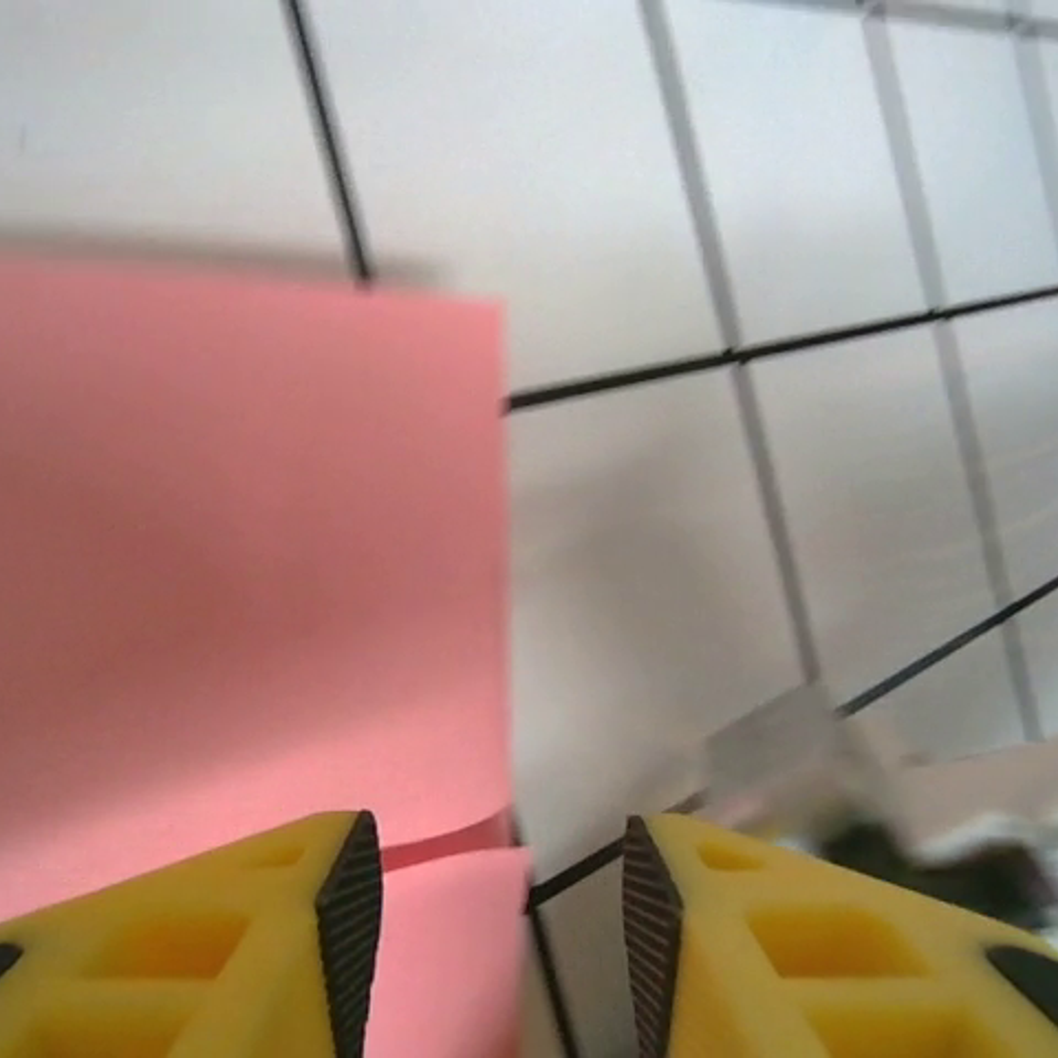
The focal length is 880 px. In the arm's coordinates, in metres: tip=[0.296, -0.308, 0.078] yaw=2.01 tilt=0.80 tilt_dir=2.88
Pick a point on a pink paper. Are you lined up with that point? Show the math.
Pink paper: pixel (212, 519)
Going straight down, the gripper lands at: (274, 771)
Gap right in the image ≈ -0.013 m
Gap up in the image ≈ 0.044 m
Image right, in the arm's axes = (cos(yaw), sin(yaw)) = (cos(2.01), sin(2.01)) = (-0.425, 0.905)
Image up, in the arm's axes = (-sin(yaw), cos(yaw)) = (-0.905, -0.425)
Move = gap right × image right + gap up × image up = -0.013 × (-0.425, 0.905) + 0.044 × (-0.905, -0.425) = (-0.034, -0.030) m
Target = tip + move = (0.296, -0.308) + (-0.034, -0.030) = (0.262, -0.338) m
Distance to move = √((-0.034)² + (-0.030)²) = 0.045 m
Lined up (within 0.02 m)? 0.045 ≥ 0.02, so no
